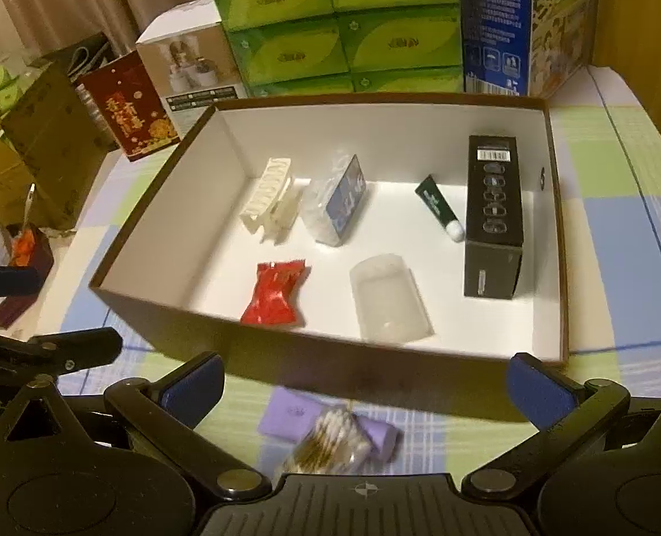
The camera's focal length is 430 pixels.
In camera coordinates, the purple packet near <292, 412> has a depth of 339 mm.
Seen from the camera, the spot at pixel <88, 424> lies at a depth of 80 mm.
Seen from the camera, the open brown box near <367, 367> lies at a depth of 259 mm.
The spot at pixel <477, 440> is at a depth of 292 mm.
The distance between the lens and the spot at pixel <73, 109> is 1164 mm.
The image puts the spot at pixel <528, 75> at a depth of 419 mm.
The image puts the spot at pixel <379, 430> at a depth of 288 mm.
The z-distance from the camera to the spot at pixel <381, 395> is 301 mm.
